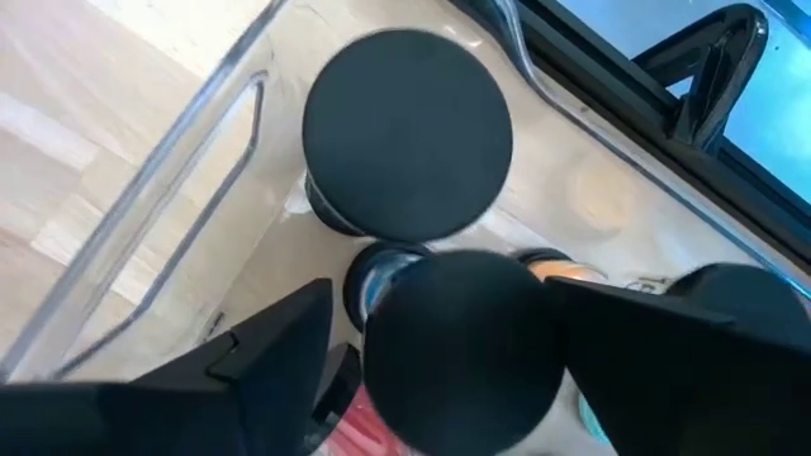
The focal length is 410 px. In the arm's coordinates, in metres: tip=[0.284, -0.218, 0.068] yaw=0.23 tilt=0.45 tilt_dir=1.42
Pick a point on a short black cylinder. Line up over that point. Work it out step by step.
Short black cylinder: pixel (463, 332)
Spot straight below the gripper: (443, 296)
Gap right in the picture ≈ -0.001 m
Gap up in the picture ≈ -0.005 m
Picture right, in the arm's axes = (cos(yaw), sin(yaw)) = (cos(0.23), sin(0.23)) = (0.974, 0.228)
Picture up, in the arm's axes = (-sin(yaw), cos(yaw)) = (-0.228, 0.974)
Move = gap right × picture right + gap up × picture up = -0.001 × (0.974, 0.228) + (-0.005) × (-0.228, 0.974) = (0.000, -0.005) m
New position = tip + move = (0.284, -0.218) + (0.000, -0.005) = (0.284, -0.223) m
Distance to move = √(0.000² + (-0.005)²) = 0.005 m
Lined up already (within 0.02 m)? 0.005 < 0.02, so yes
